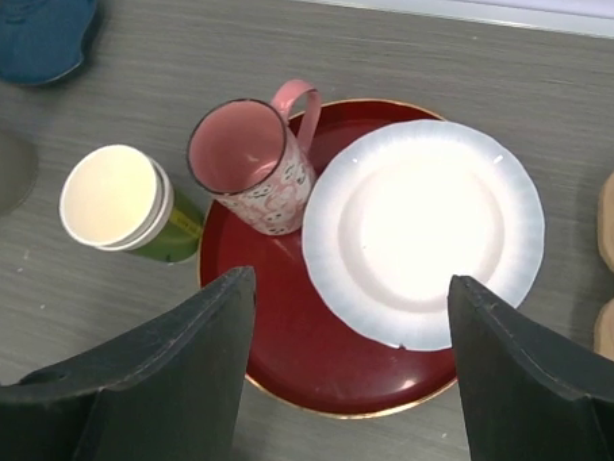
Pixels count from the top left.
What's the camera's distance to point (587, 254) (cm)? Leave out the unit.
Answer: 44.8
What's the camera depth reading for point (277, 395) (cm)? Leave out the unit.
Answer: 46.6
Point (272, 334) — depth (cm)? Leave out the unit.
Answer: 50.3
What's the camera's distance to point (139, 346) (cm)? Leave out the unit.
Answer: 9.3
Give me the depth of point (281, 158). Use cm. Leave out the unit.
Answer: 42.2
